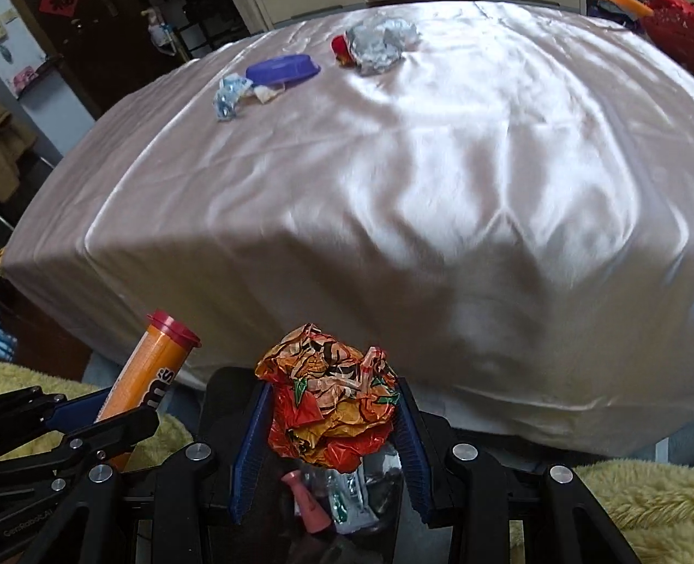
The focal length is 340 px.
Need depth of the spot at (94, 179) from the camera.
about 12.0 inches
Need depth of the spot at (510, 74) from the camera.
about 7.8 inches
Need depth of the spot at (543, 144) from the camera.
about 5.8 inches
Need depth of the spot at (451, 72) from the camera.
about 8.5 inches
Need depth of the spot at (168, 233) from the camera.
about 7.4 inches
Need depth of the spot at (287, 242) from the camera.
about 6.4 inches
What's the camera depth reading for the spot at (177, 290)?
about 8.9 inches
